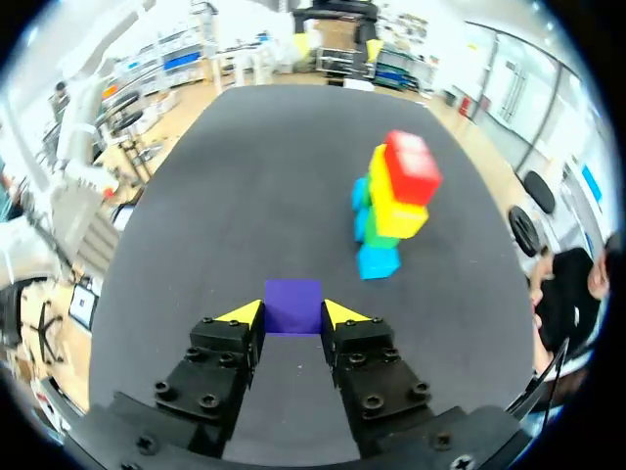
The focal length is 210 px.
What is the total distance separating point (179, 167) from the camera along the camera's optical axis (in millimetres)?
299

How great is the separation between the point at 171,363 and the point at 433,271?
30.6 centimetres

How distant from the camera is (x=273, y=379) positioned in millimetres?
148

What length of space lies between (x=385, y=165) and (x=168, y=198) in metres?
0.288

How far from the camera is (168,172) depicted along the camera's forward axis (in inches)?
11.55

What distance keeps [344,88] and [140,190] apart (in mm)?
1568

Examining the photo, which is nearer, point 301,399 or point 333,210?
point 301,399

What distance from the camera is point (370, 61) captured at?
243.5cm

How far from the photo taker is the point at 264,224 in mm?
238

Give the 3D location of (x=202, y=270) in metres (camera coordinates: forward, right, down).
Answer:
(0.204, -0.105, 0.046)

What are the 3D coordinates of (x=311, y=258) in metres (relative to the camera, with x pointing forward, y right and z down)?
(0.215, 0.012, 0.032)

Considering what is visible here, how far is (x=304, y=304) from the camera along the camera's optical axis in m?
0.107

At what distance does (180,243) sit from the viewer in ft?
0.725

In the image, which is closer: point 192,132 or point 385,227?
point 385,227

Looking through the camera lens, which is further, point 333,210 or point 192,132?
point 192,132

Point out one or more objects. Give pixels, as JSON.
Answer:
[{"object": "purple cube", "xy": [293, 302]}]

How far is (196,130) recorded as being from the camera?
1.213 ft

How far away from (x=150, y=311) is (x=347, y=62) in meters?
3.674
